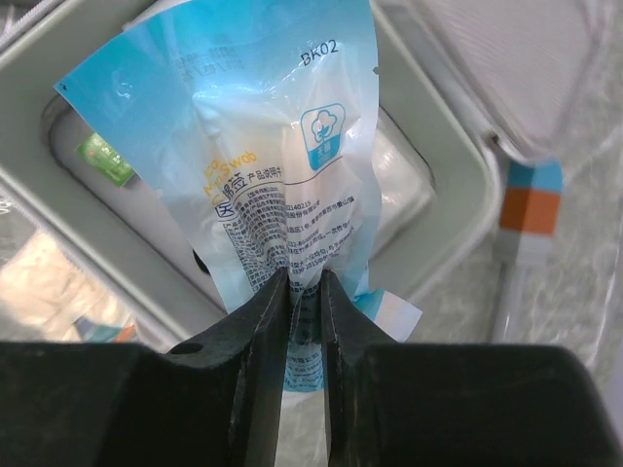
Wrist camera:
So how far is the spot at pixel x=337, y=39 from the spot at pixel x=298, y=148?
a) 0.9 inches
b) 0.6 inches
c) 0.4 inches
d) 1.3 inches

d)

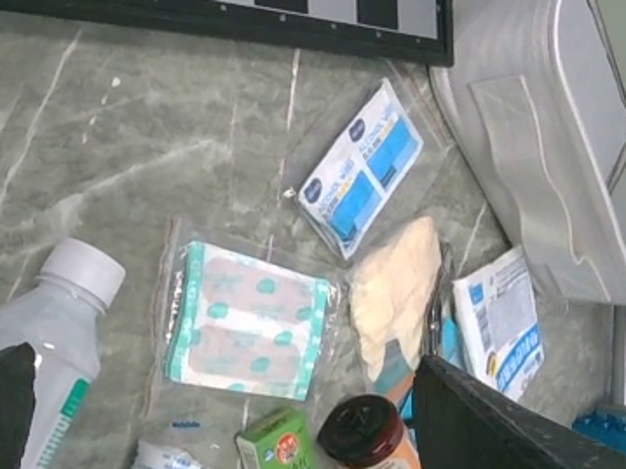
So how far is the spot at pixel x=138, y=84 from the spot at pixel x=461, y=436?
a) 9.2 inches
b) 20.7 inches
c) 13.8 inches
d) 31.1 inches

a)

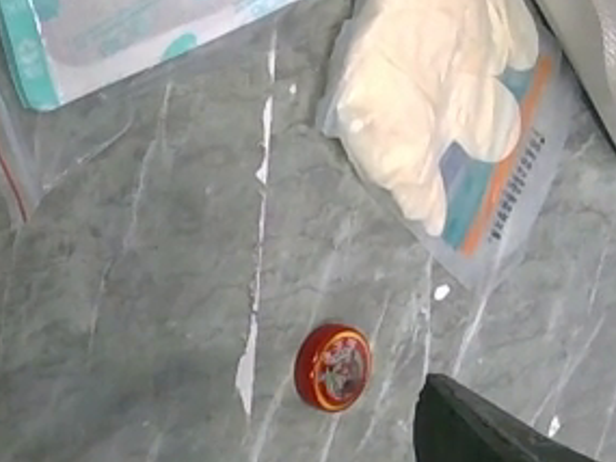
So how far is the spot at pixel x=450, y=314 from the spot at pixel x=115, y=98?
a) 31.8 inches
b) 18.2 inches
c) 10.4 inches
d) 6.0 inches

d)

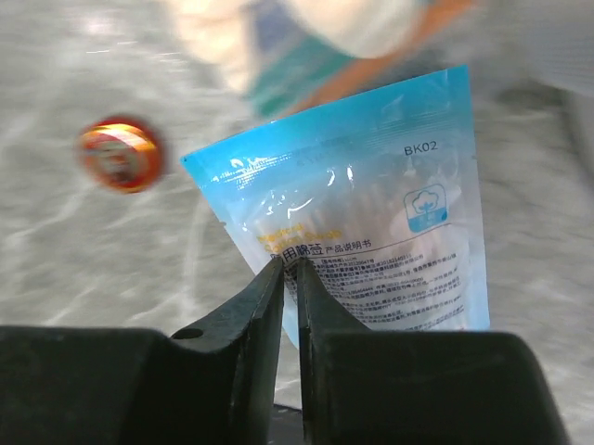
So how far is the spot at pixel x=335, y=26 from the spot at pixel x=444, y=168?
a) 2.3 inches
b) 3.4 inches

a)

